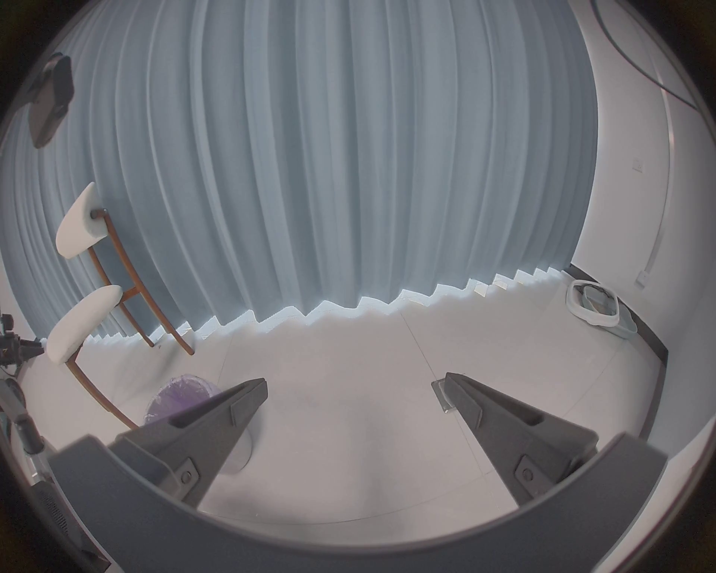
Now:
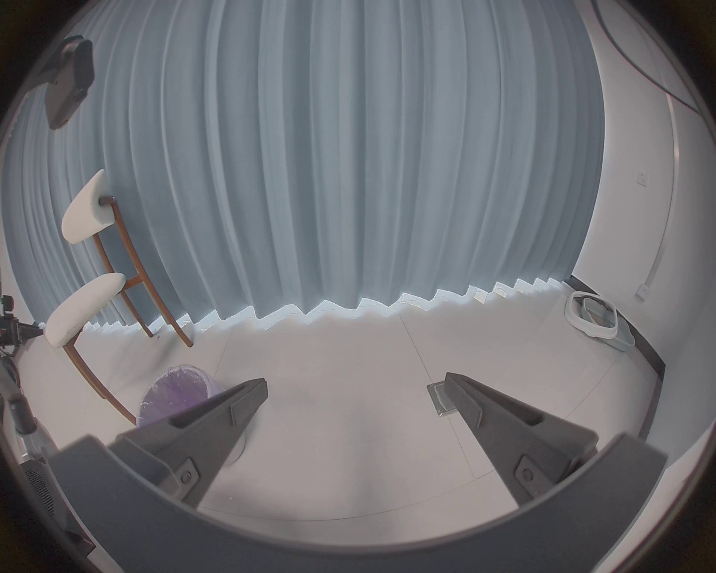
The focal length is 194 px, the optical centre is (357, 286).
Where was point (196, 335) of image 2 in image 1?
[197, 342]
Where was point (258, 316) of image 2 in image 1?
[259, 319]
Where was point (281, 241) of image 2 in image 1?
[277, 243]
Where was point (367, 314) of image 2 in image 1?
[368, 313]
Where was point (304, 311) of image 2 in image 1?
[304, 313]
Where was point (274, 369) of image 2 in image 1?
[276, 372]
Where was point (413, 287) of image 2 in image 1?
[413, 283]
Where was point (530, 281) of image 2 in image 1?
[530, 272]
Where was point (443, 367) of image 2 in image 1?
[446, 364]
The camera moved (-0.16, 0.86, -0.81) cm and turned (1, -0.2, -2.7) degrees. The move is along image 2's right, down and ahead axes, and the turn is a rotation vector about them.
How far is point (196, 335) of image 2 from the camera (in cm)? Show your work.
Match in image 1: (197, 342)
Lens distortion: too large to triangulate
Depth ≈ 75.2 cm
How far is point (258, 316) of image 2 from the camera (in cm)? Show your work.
Match in image 1: (259, 319)
Lens distortion: too large to triangulate
Depth ≈ 82.7 cm
